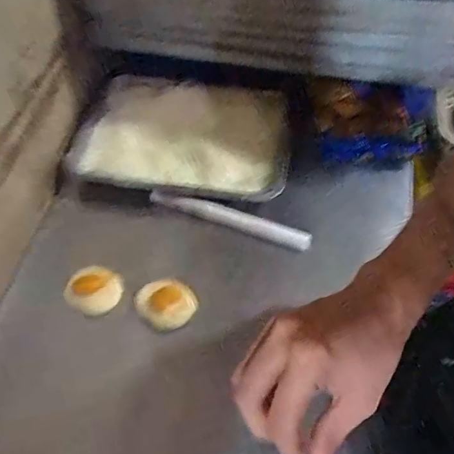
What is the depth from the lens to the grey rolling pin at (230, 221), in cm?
69.9
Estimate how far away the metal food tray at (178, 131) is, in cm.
76.9
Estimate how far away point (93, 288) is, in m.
0.640
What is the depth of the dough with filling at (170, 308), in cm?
63.7
